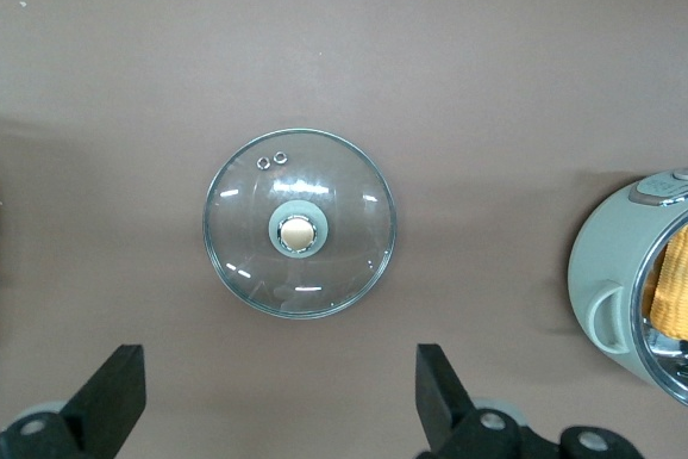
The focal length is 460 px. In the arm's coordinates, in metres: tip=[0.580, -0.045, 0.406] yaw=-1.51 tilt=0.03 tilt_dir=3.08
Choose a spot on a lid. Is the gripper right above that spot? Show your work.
Lid: pixel (300, 217)
Where the gripper would land: (303, 193)
Offset right in the image ≈ -0.005 m
Offset up in the image ≈ -0.027 m
Image right, in the arm's axes = (cos(yaw), sin(yaw)) = (cos(-1.51), sin(-1.51)) = (0.061, -0.998)
Image up, in the arm's axes = (-sin(yaw), cos(yaw)) = (0.998, 0.061)
Move = offset right × image right + offset up × image up = -0.005 × (0.061, -0.998) + (-0.027) × (0.998, 0.061) = (-0.027, 0.003) m
Target = tip + move = (0.580, -0.045) + (-0.027, 0.003) = (0.553, -0.042) m
Distance to move = √((-0.027)² + 0.003²) = 0.027 m
Lined up (within 0.02 m)? 0.027 ≥ 0.02, so no
